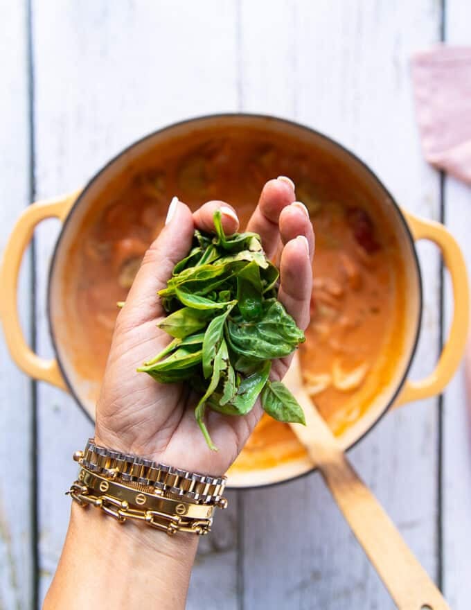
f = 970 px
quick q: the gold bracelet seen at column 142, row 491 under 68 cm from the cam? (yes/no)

yes

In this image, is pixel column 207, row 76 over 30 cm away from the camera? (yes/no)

yes

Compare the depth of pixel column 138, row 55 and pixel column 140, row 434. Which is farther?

pixel column 138, row 55

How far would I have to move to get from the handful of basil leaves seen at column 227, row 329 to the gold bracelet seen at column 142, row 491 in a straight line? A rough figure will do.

approximately 9 cm

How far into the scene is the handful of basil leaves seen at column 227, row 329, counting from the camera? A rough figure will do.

approximately 47 cm

